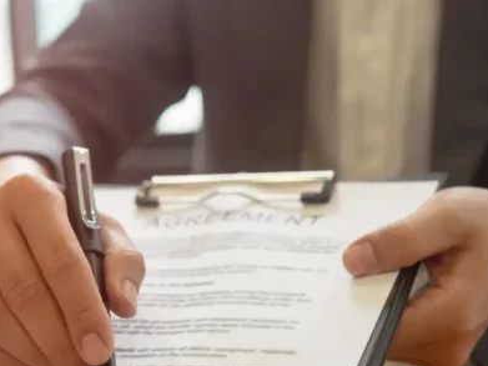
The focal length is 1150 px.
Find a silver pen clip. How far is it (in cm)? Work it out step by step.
Location: (85, 187)
Edges: (80, 149), (91, 227)
Apparent span = sqrt((91 - 80)^2 + (227 - 149)^2) = 79 px
Real span: about 3.8 cm
Distance = focal length * real span / apparent span = 1150 * 3.8 / 79 = 55.3 cm
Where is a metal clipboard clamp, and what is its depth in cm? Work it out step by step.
Location: (239, 185)
Edges: (136, 192), (336, 183)
Apparent span = sqrt((336 - 136)^2 + (192 - 183)^2) = 200 px
Real span: about 11.3 cm
Distance = focal length * real span / apparent span = 1150 * 11.3 / 200 = 65.0 cm
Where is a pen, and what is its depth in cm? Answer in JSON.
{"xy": [95, 259], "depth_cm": 52.3}
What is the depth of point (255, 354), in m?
0.50
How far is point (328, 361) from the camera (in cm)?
48.0
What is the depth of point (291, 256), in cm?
56.6
